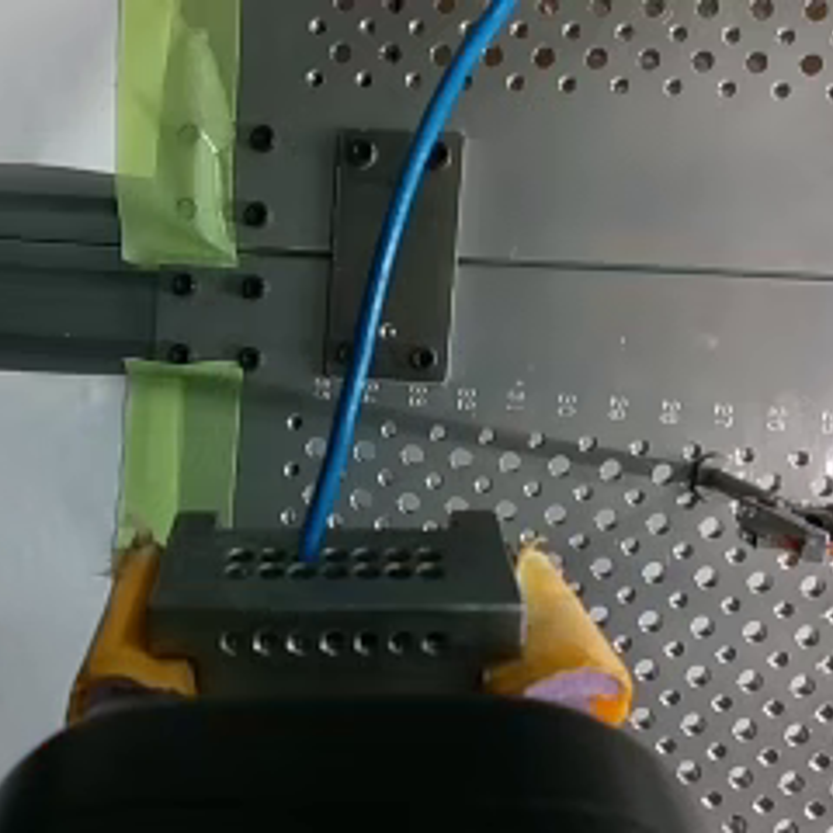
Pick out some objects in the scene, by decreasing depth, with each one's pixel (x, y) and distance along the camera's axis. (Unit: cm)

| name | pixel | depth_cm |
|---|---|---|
| green masking tape | [182, 421] | 44.4 |
| green masking tape | [178, 64] | 43.1 |
| black metal plate | [418, 303] | 42.3 |

